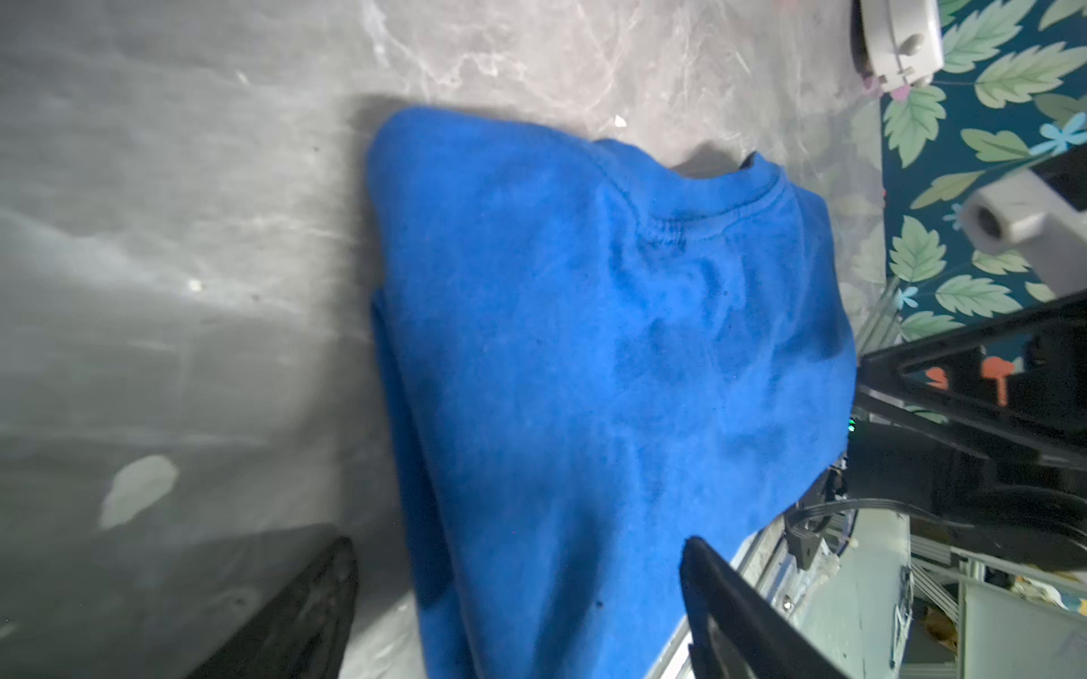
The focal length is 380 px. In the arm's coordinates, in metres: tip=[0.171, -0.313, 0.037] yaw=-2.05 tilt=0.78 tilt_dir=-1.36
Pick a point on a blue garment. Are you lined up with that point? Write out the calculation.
Blue garment: pixel (617, 357)
Spot straight below the gripper: (523, 562)
Error right in the image ≈ 0.037 m
Error up in the image ≈ 0.046 m
Image right, in the arm's axes = (cos(yaw), sin(yaw)) = (cos(-2.05), sin(-2.05)) = (-0.461, -0.887)
Image up, in the arm's axes = (-sin(yaw), cos(yaw)) = (0.887, -0.461)
Move = error right × image right + error up × image up = 0.037 × (-0.461, -0.887) + 0.046 × (0.887, -0.461) = (0.024, -0.054) m
Target = tip + move = (0.171, -0.313) + (0.024, -0.054) = (0.195, -0.367) m
Length of the move = √(0.024² + (-0.054)²) = 0.059 m
Lined up (within 0.02 m)? 0.059 ≥ 0.02, so no
